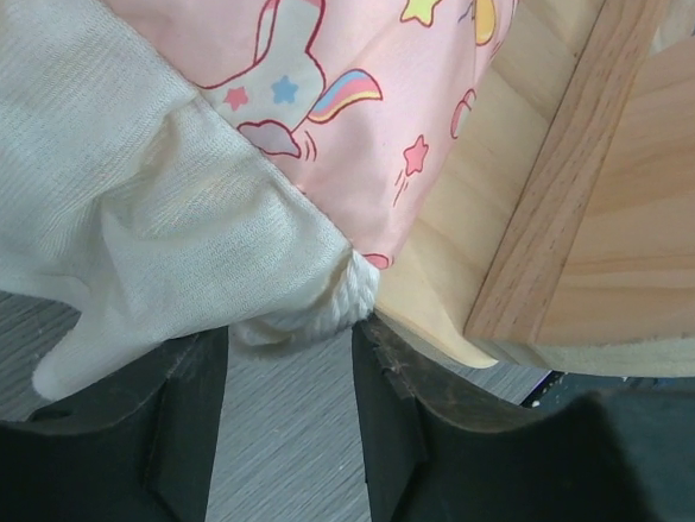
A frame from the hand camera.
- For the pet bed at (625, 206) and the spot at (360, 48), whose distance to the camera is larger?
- Between the pet bed at (625, 206) and the spot at (360, 48), the one lying at greater depth is the pet bed at (625, 206).
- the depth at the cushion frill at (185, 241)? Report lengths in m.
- The cushion frill at (185, 241) lies at roughly 0.106 m from the camera.
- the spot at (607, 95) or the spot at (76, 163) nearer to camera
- Looking at the spot at (607, 95) and the spot at (76, 163), what sits nearer the lens is the spot at (76, 163).
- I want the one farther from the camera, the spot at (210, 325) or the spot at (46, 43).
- As for the spot at (210, 325) and the spot at (46, 43), the farther away is the spot at (210, 325).
